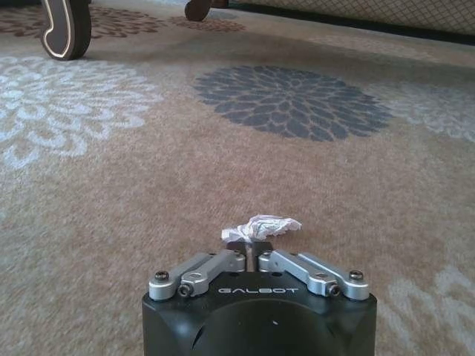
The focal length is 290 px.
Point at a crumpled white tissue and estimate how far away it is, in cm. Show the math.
Pixel: (261, 225)
Opposite edges: (221, 238), (291, 218)
Span in pixels = √((291 − 221)² + (238 − 218)²) = 73 px
Real span ≈ 6.7 cm
Depth = focal length × real span / span in pixels = 290 × 6.7 / 73 = 26.6 cm
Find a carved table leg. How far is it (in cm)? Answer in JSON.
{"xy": [67, 29], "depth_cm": 57.3}
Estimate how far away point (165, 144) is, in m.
0.379
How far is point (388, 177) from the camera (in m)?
0.363
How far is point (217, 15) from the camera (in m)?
1.307
